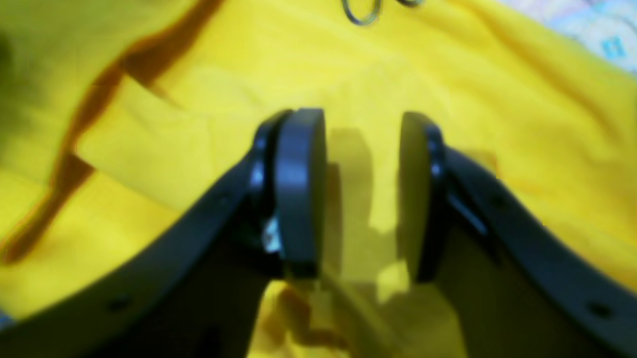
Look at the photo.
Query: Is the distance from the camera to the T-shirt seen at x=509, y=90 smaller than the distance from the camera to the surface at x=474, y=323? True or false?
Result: False.
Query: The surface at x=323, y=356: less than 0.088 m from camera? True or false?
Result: False.
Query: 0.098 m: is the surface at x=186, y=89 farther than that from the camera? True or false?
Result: True.
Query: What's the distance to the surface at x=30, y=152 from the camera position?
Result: It's 0.172 m away.
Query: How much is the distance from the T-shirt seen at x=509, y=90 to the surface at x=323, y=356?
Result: Just about 0.139 m.
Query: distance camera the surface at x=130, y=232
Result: Its depth is about 0.175 m.
